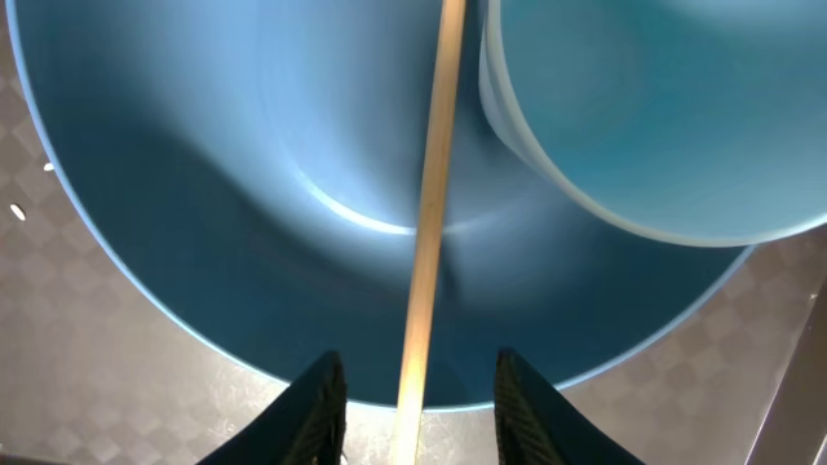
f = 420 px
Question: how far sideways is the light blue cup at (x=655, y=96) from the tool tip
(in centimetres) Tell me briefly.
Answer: 8.0 cm right, approximately.

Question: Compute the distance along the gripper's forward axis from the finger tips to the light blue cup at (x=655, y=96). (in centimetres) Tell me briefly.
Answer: 7.1 cm more.

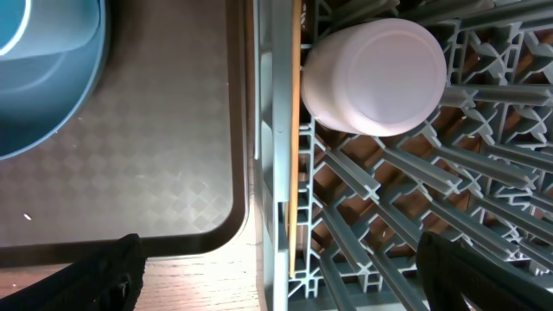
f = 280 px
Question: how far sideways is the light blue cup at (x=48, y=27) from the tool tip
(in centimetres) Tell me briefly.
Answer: 11.4 cm left, approximately.

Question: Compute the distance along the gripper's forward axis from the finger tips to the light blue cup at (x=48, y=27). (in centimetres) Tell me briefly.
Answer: 8.2 cm more.

